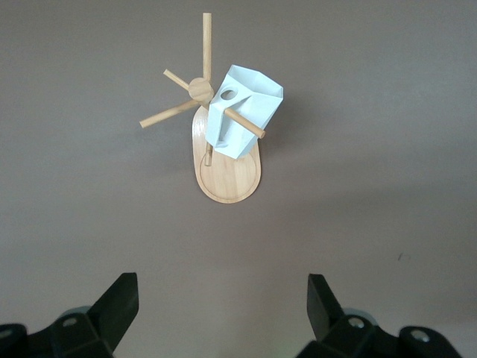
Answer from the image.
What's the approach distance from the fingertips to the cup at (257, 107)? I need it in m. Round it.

about 0.19 m

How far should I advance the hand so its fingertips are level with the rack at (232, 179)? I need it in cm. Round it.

about 44 cm

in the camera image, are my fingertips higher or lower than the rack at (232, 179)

lower

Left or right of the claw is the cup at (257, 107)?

right

